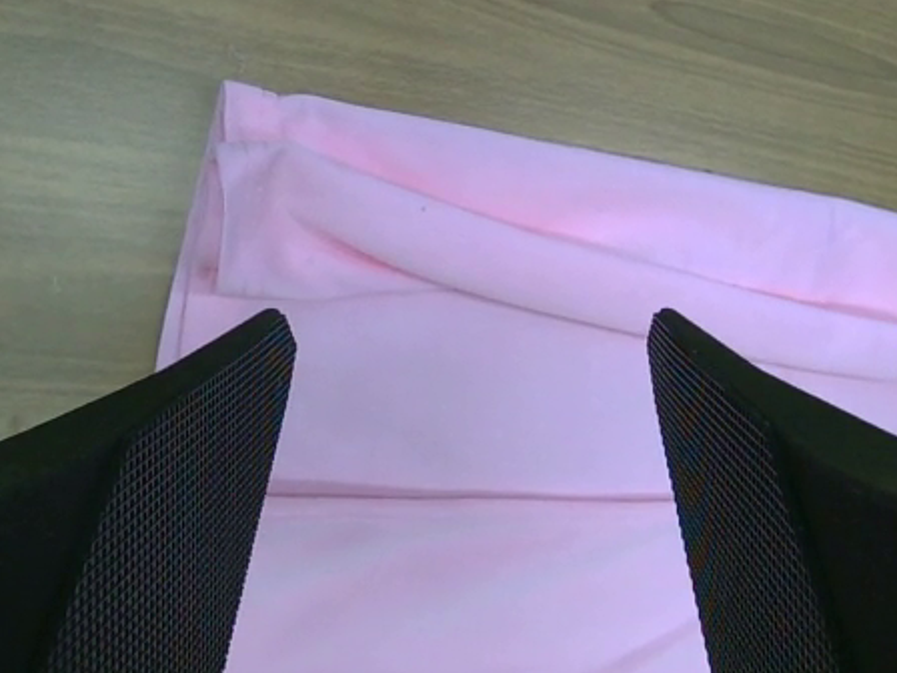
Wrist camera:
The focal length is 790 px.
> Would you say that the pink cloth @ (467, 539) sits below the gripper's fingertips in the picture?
Yes.
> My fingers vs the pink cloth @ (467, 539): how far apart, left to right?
Left 0.6 cm.
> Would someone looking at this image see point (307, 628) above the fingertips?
No.
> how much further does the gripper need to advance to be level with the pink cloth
1.7 cm.
